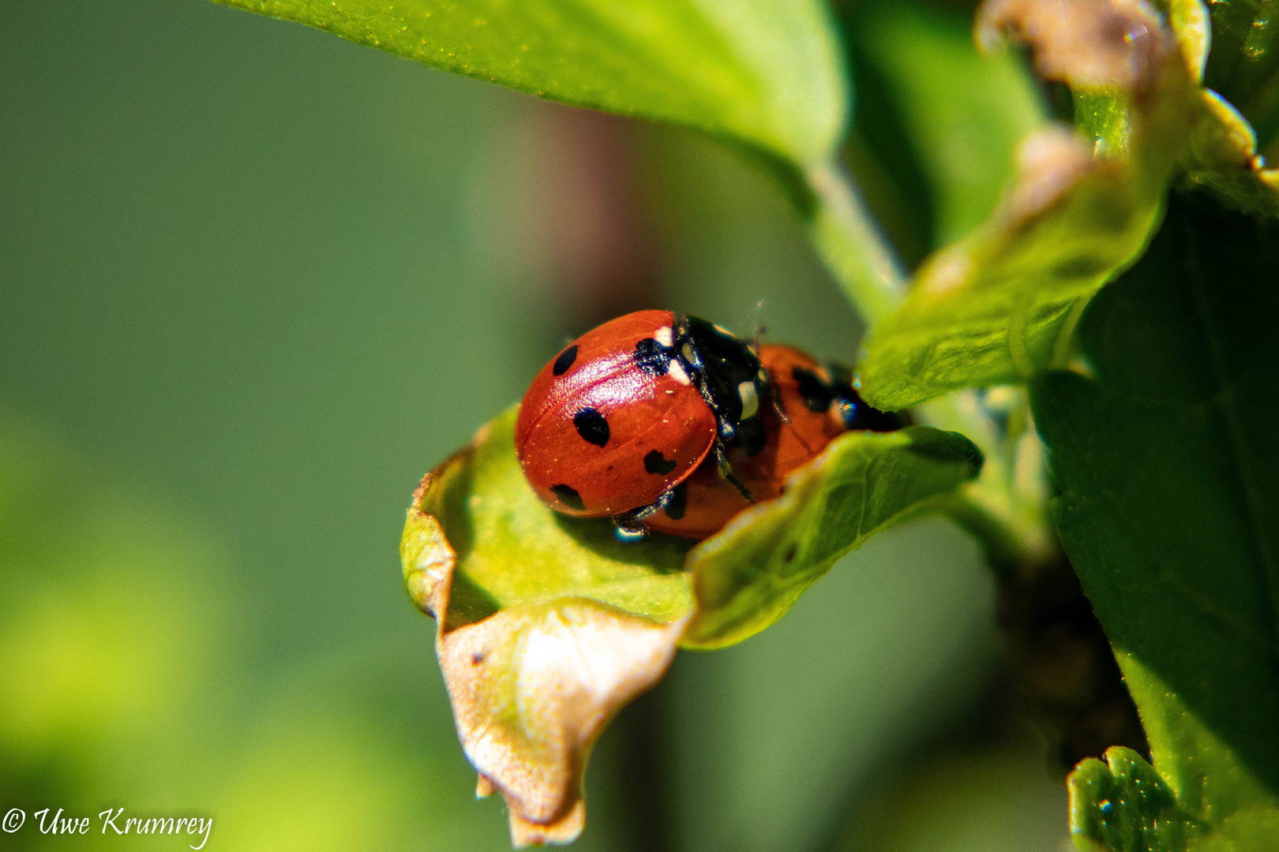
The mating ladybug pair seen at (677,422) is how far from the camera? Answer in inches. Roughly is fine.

about 2 in

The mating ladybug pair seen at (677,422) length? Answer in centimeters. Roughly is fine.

about 1 cm

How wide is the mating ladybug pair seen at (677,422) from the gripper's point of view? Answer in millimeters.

about 7 mm

